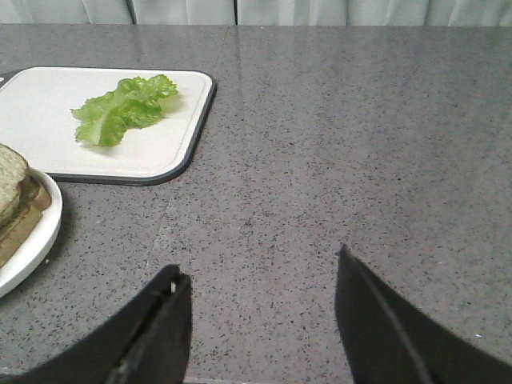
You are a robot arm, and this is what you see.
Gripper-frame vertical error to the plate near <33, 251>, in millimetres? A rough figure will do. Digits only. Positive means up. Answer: -110
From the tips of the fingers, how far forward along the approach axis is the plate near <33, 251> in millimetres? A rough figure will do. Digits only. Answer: 209
